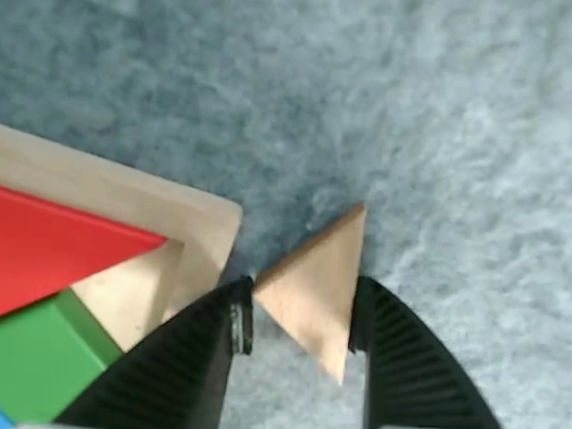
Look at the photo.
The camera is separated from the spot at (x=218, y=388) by 10.2 cm.
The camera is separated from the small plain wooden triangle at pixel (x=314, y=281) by 10.7 cm.
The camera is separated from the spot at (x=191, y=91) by 9.8 cm.
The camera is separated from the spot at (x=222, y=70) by 9.6 cm.
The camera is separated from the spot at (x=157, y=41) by 9.4 cm.
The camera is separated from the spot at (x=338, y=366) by 11.8 cm.
